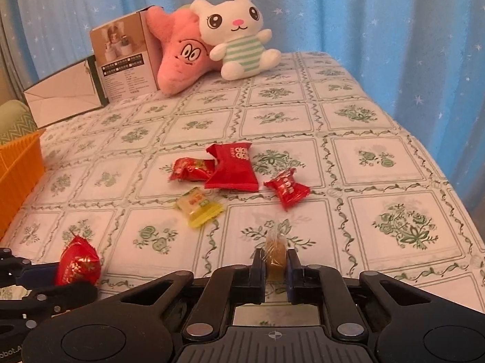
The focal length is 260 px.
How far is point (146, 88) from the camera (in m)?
0.461
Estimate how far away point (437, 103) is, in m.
0.583
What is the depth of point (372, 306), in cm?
7.2
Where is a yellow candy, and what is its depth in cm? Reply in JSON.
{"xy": [196, 206], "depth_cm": 20.5}
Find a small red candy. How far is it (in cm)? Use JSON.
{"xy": [289, 191], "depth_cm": 20.3}
